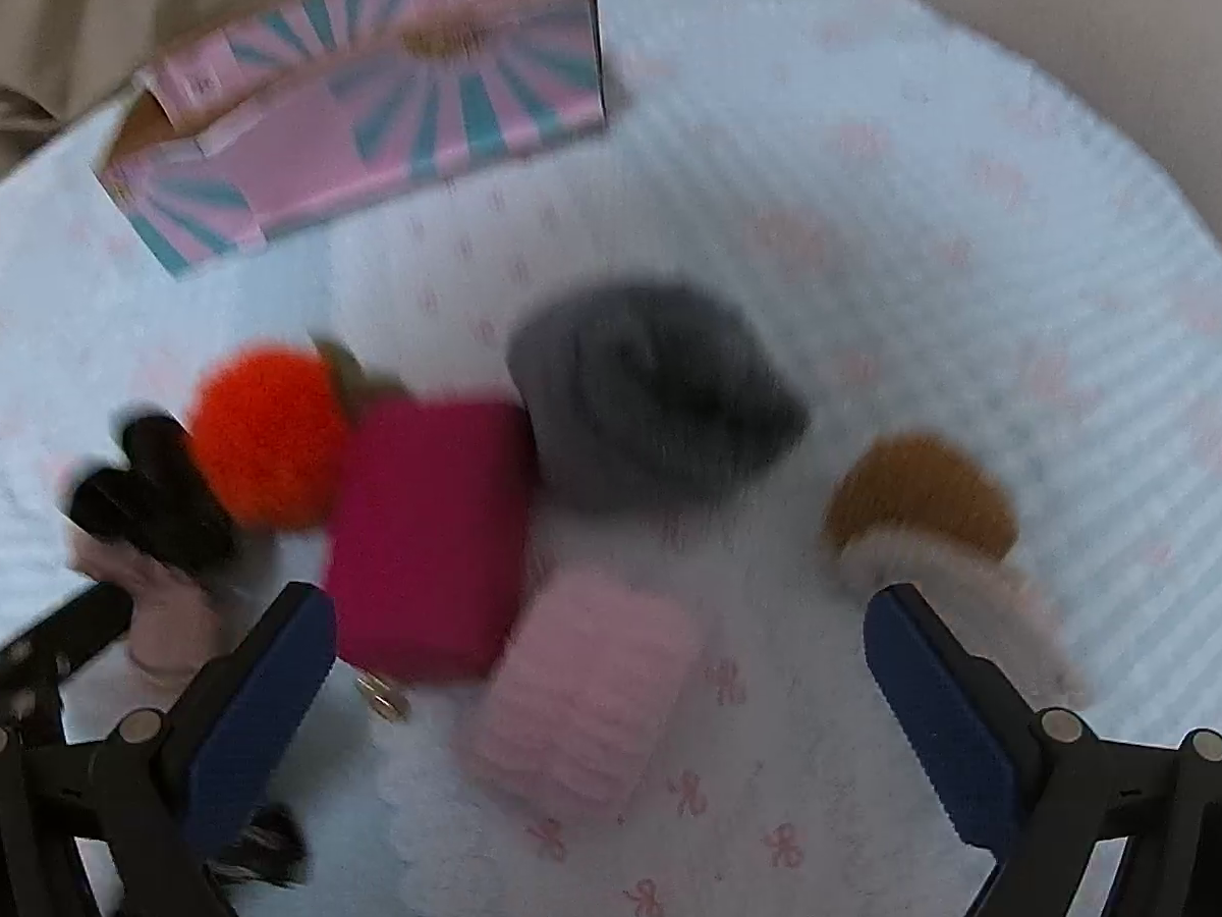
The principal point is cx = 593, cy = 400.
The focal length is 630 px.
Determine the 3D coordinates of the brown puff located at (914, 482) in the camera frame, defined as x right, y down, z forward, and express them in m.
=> (0.099, 0.021, 0.176)
